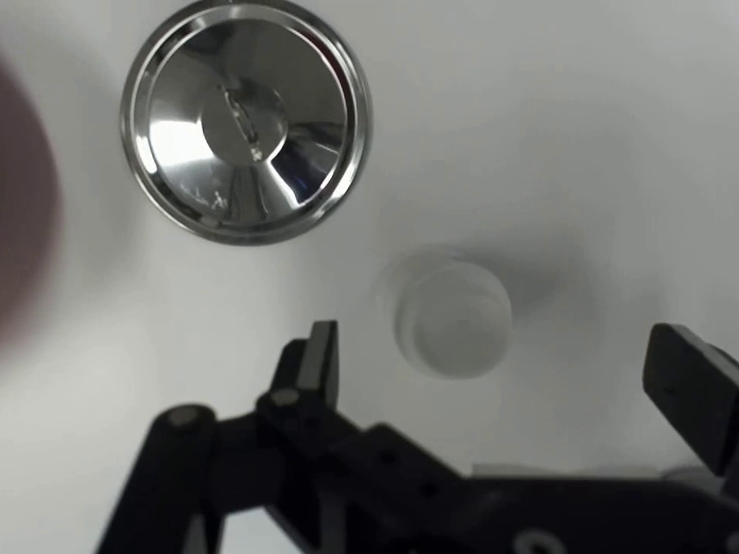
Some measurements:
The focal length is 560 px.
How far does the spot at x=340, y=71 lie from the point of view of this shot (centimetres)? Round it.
23

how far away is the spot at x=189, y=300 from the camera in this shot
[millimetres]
240

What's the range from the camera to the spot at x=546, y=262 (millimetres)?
230

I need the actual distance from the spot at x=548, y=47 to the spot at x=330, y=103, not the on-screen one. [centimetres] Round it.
9

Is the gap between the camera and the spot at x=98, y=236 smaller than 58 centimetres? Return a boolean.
true

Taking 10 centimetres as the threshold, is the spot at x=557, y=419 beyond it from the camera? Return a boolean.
true

